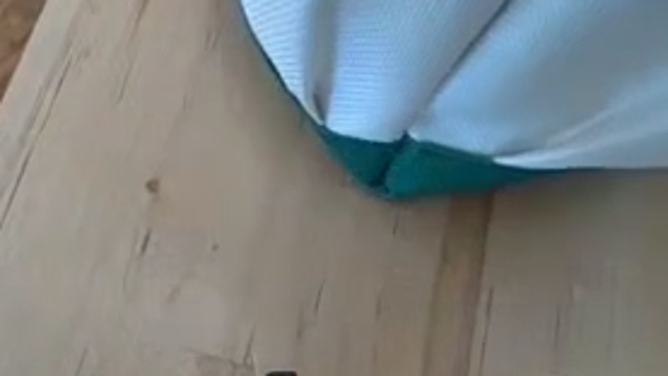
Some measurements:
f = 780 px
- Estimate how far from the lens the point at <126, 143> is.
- It's about 15.2 centimetres away.
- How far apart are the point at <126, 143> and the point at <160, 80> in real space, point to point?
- approx 1.6 centimetres
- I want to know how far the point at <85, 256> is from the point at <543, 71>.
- ~8.4 centimetres
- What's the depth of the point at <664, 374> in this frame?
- Its depth is about 16.3 centimetres.
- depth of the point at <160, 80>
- Around 16.0 centimetres.
